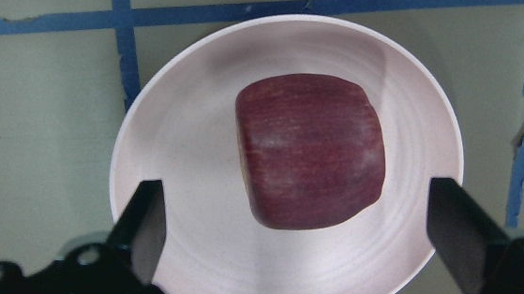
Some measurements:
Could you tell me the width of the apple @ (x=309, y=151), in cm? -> about 6 centimetres
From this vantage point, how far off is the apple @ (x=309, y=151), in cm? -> about 18 centimetres
